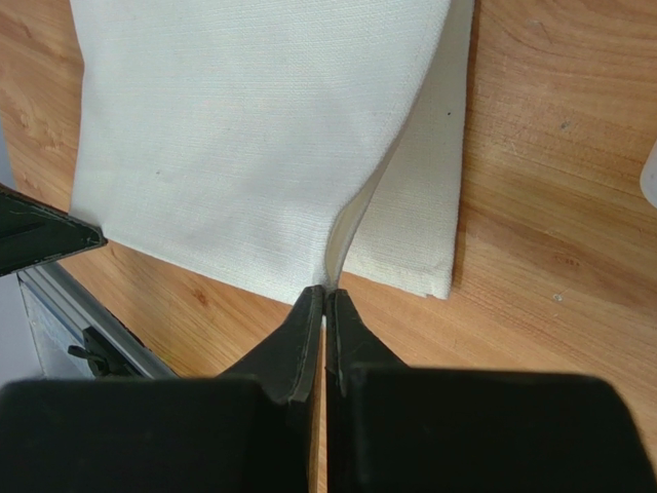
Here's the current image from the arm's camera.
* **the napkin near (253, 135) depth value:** 203 mm.
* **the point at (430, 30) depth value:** 157 mm.
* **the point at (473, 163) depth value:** 173 mm.
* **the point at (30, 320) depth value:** 673 mm.
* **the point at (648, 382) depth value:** 161 mm.
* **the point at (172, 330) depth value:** 387 mm.
